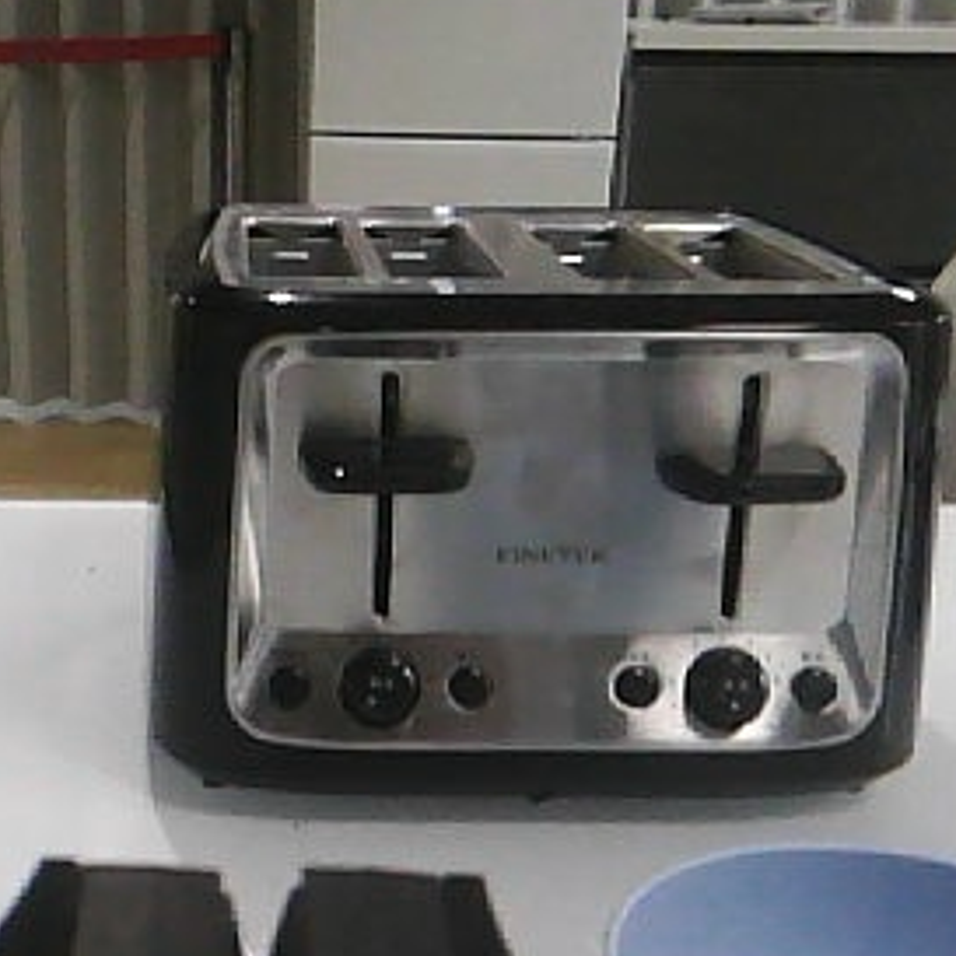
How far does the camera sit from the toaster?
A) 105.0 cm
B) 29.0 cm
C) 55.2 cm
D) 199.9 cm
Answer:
C
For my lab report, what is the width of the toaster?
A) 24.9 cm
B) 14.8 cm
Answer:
A
